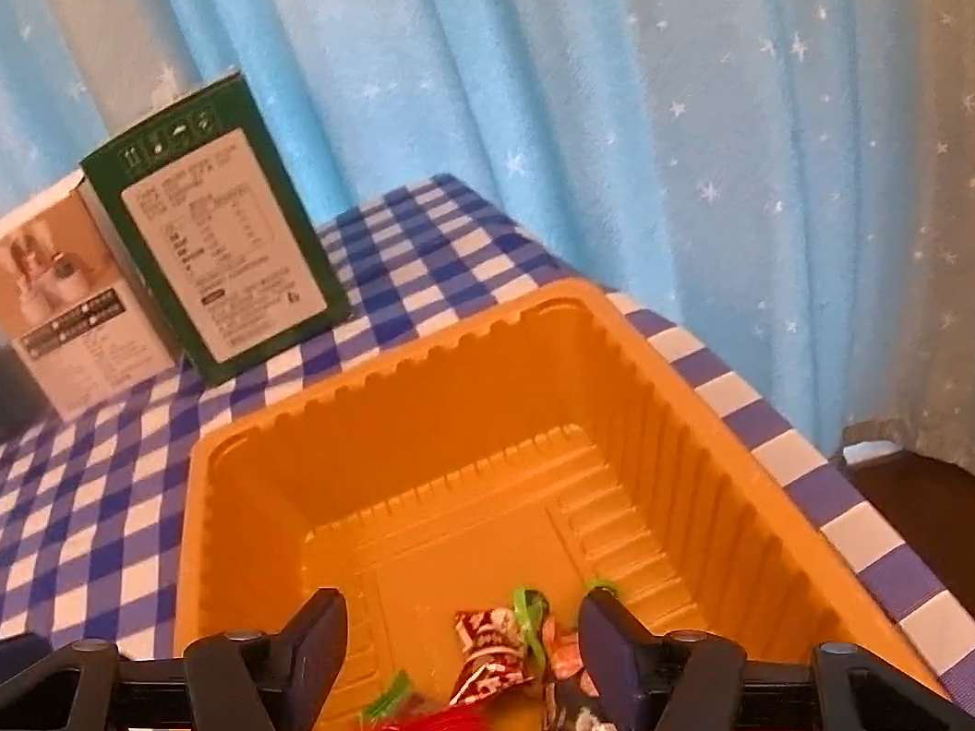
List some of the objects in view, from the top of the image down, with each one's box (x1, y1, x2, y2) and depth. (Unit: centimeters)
1. green box: [82, 71, 350, 384], 43.1 cm
2. red candy packet: [449, 589, 548, 707], 24.5 cm

